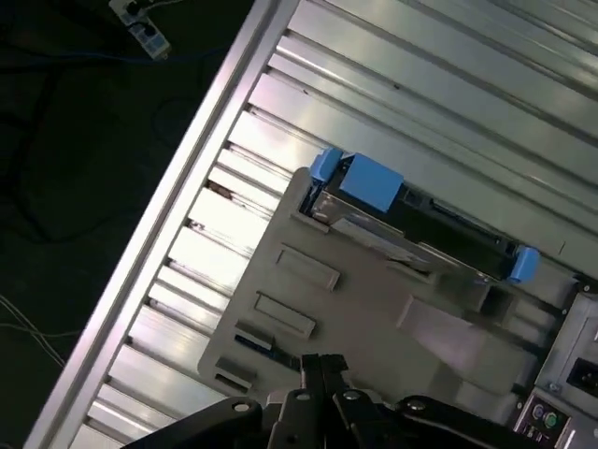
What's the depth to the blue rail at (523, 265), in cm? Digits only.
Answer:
17.5
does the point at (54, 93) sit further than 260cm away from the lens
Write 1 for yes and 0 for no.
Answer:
0
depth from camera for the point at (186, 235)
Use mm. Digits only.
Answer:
339
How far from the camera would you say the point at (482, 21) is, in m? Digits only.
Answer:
0.346
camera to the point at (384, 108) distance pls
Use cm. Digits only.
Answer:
34.6
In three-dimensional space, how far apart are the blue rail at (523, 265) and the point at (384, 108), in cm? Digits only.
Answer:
21.6
